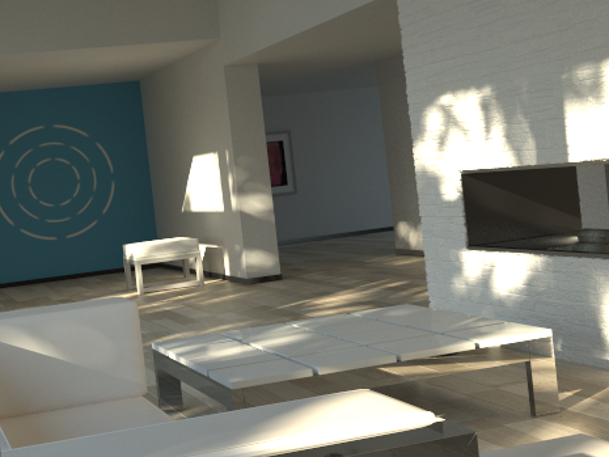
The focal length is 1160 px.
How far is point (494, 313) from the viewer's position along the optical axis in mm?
5840

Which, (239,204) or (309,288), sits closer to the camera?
(309,288)

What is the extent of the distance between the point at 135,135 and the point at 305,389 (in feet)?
32.2

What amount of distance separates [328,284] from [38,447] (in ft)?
26.4

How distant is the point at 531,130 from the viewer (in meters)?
5.31

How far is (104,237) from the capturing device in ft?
43.7

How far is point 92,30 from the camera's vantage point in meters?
9.82

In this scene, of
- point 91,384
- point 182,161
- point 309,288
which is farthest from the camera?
point 182,161

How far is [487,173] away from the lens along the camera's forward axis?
607 cm

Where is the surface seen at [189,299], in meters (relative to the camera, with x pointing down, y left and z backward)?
(0.59, 0.96, -9.62)

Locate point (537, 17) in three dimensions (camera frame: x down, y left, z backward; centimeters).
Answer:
(-93, -102, -515)

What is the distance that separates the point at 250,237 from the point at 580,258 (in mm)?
5517

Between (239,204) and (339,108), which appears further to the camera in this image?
(339,108)

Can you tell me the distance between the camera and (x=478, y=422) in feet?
14.0

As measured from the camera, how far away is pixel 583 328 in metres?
5.12

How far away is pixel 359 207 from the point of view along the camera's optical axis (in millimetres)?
15582

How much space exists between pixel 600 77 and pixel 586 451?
9.00 feet

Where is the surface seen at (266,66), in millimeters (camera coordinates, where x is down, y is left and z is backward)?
(-1505, 354, -10725)

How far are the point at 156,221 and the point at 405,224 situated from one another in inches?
130

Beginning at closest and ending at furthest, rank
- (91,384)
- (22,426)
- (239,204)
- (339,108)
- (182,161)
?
(22,426)
(91,384)
(239,204)
(182,161)
(339,108)

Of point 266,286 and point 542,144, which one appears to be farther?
point 266,286

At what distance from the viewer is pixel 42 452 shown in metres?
1.54

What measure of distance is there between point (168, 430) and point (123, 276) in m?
11.3
